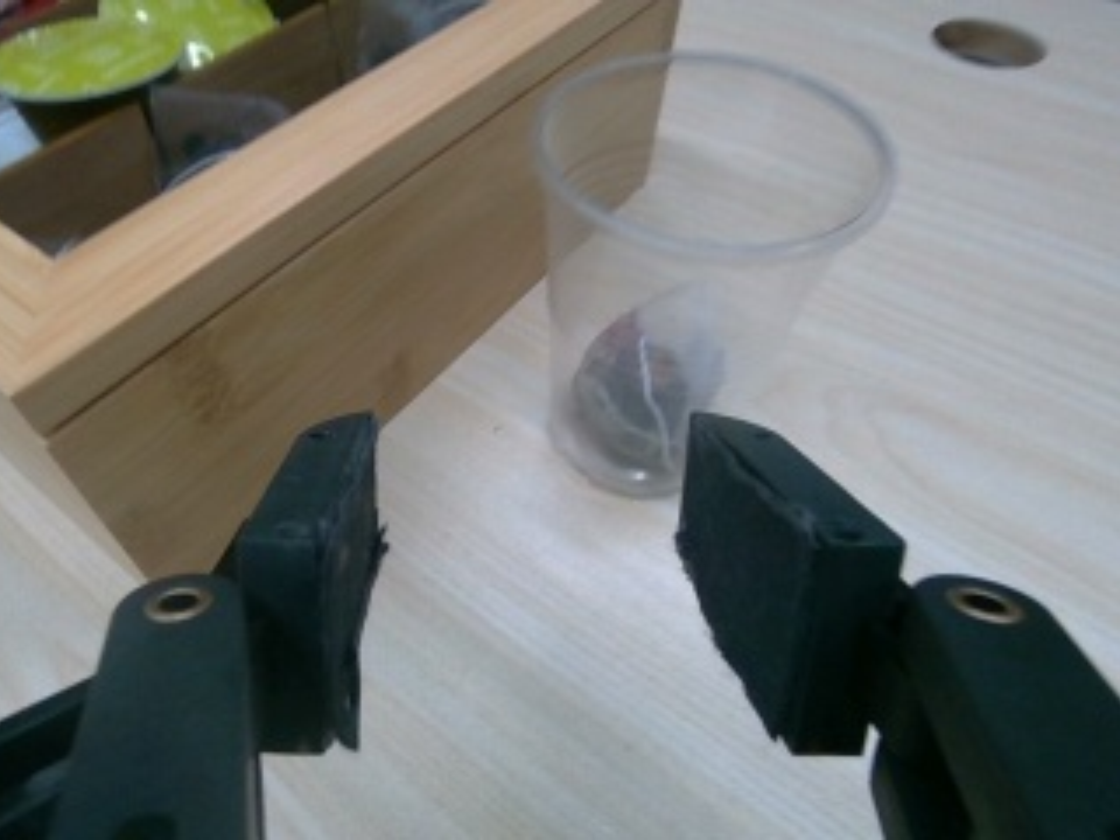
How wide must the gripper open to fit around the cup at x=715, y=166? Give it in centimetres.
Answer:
Close to 6.3 centimetres.
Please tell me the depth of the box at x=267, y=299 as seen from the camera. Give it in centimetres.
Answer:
The depth is 15.7 centimetres.
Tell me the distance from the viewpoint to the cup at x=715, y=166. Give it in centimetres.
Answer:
I'd estimate 18.4 centimetres.
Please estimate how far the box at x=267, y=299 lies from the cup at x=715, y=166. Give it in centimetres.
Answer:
It comes to 11.2 centimetres.
